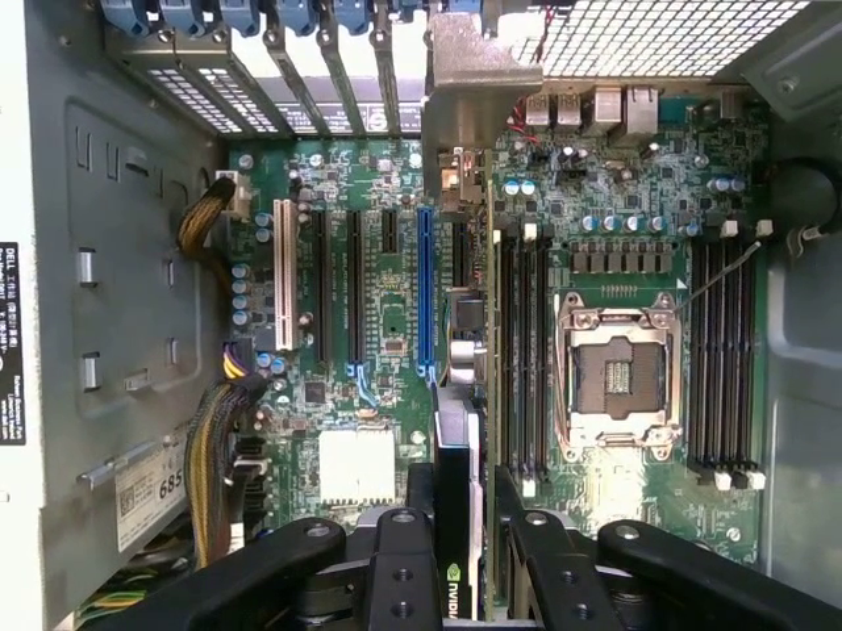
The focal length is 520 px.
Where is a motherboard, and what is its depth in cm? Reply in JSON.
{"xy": [349, 262], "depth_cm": 30.2}
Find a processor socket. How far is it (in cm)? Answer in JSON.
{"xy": [619, 355], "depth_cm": 30.9}
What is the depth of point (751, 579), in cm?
9.0
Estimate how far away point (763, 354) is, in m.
0.311
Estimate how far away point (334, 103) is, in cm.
25.1
